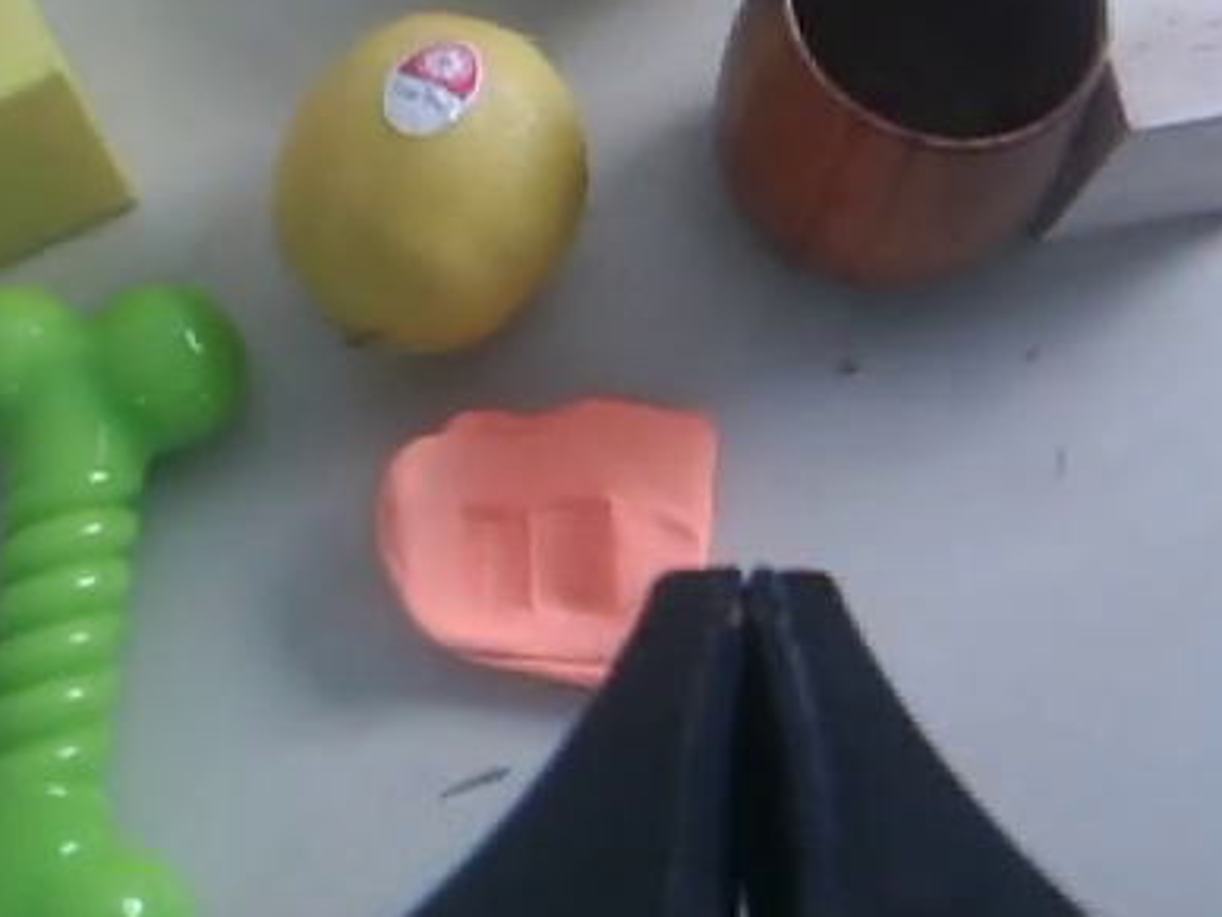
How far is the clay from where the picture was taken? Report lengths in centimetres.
31.5 cm
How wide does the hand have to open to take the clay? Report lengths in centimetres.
6.6 cm
